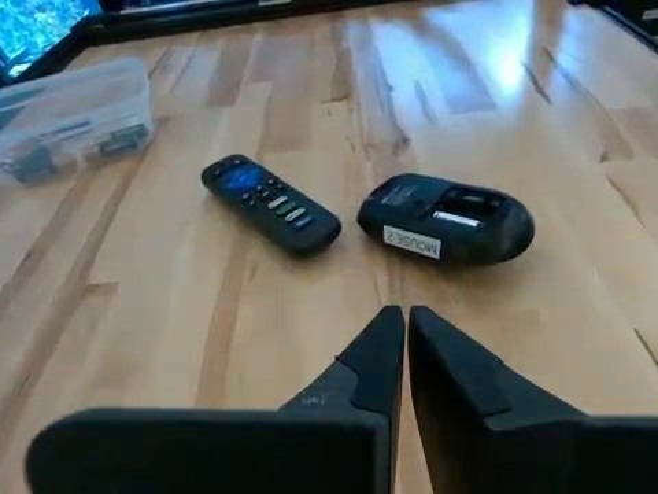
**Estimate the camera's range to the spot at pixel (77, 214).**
approximately 38.4 cm

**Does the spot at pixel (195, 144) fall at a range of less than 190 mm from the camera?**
nope

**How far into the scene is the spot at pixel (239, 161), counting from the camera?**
approximately 36.7 cm

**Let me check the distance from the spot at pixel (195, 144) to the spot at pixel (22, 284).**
approximately 18.8 cm

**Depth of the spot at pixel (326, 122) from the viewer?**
approximately 42.4 cm

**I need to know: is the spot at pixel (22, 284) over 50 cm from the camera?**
nope

